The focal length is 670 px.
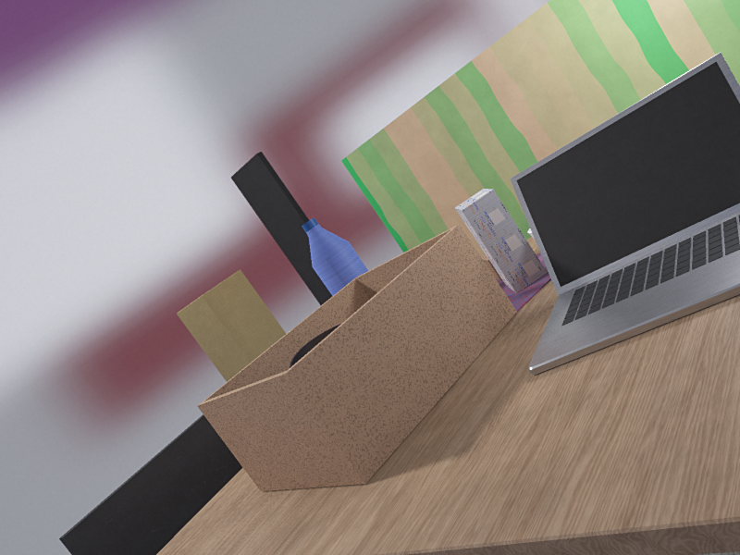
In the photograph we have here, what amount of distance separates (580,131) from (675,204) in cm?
57.0

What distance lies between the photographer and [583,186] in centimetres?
97.0

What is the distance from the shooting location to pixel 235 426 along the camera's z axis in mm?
988

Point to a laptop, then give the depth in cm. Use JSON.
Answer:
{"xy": [639, 215], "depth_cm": 91.6}

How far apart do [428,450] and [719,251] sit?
1.343ft

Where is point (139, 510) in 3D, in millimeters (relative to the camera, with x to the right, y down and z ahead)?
(-420, 424, 1213)

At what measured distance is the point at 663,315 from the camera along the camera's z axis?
0.711 meters

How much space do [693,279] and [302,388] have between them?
46.8 cm

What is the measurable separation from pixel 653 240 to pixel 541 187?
0.609 ft

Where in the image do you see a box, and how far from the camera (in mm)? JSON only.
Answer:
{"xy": [501, 240], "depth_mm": 1153}

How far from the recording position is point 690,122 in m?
0.881

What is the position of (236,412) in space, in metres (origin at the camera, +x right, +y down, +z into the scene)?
(-0.192, 0.193, 0.958)

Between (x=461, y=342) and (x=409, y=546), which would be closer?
(x=409, y=546)

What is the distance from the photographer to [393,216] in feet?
5.850

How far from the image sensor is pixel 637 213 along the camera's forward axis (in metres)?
0.918

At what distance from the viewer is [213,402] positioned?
0.993m

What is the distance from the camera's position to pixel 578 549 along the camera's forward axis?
1.649 feet

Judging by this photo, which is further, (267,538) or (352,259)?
(352,259)

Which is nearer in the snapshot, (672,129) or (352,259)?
(672,129)
